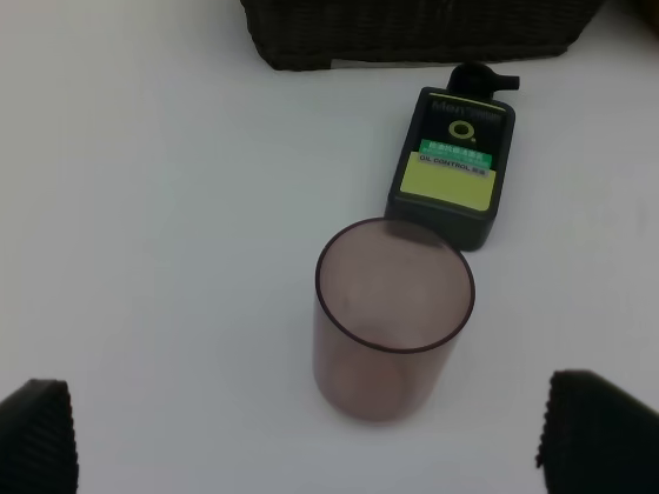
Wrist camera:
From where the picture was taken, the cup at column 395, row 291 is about 36 cm away.
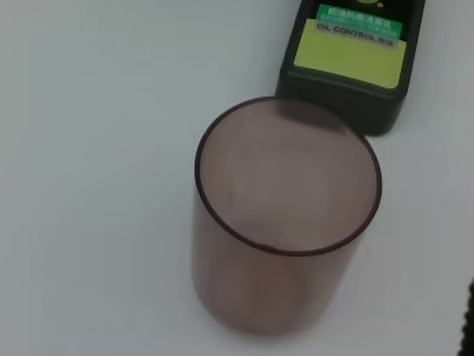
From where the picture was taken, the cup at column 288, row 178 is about 36 cm away.
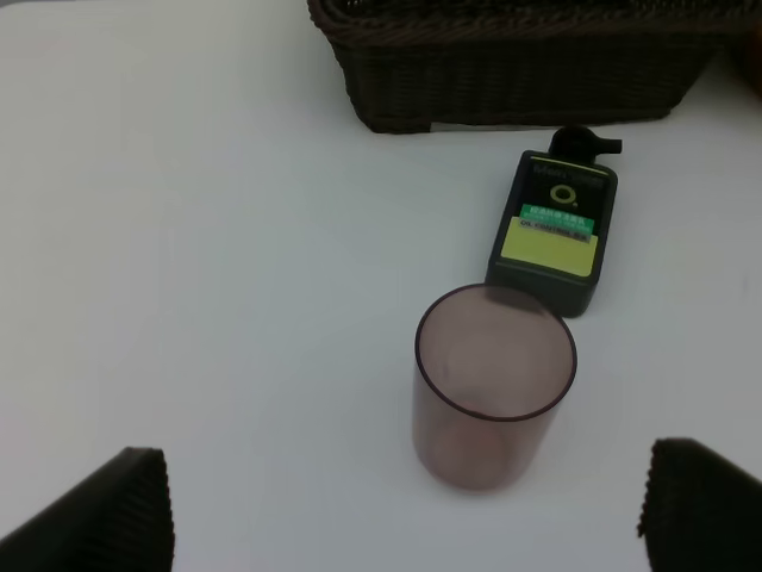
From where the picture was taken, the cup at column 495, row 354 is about 36 cm away.
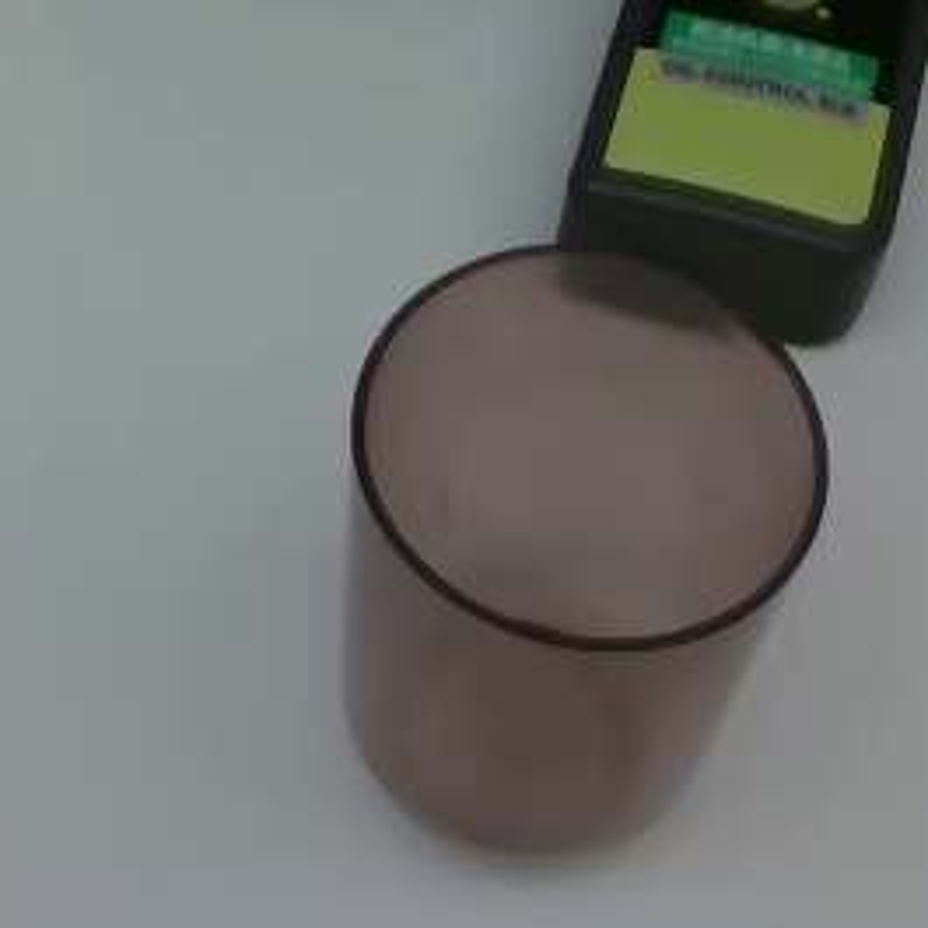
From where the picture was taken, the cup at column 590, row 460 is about 36 cm away.
